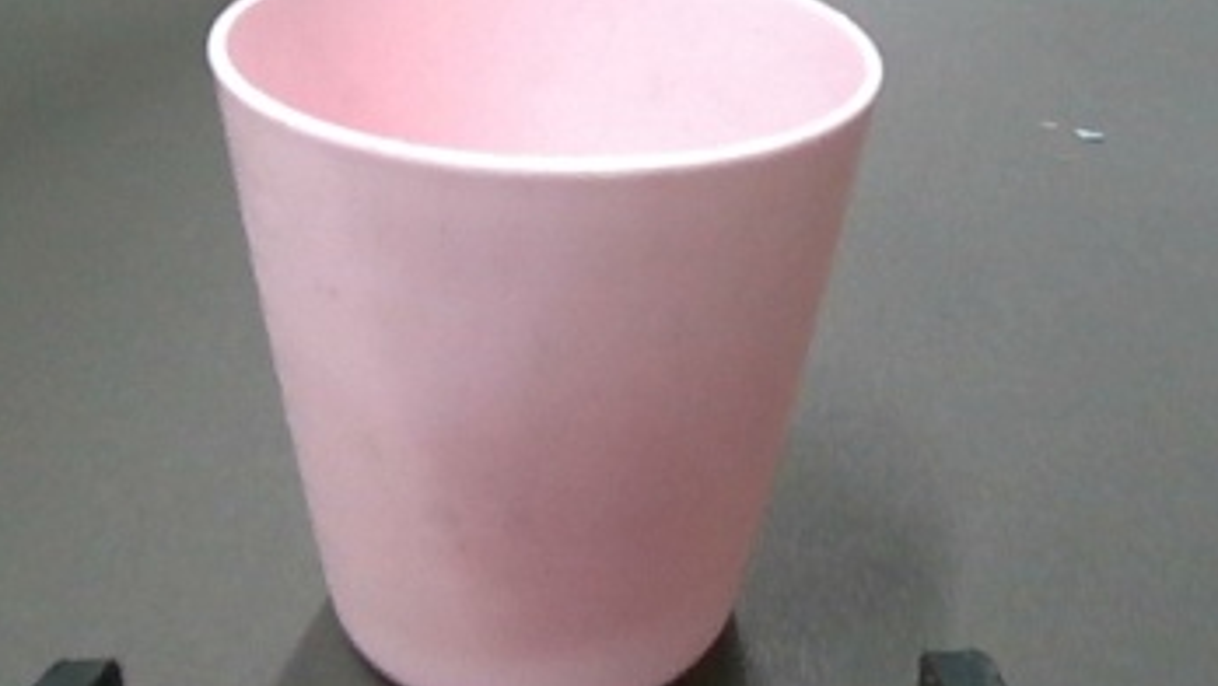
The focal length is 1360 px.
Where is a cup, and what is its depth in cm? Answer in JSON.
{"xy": [547, 176], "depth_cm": 12.1}
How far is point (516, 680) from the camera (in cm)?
16.2
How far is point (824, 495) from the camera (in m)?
0.22
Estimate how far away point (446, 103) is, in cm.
18.6
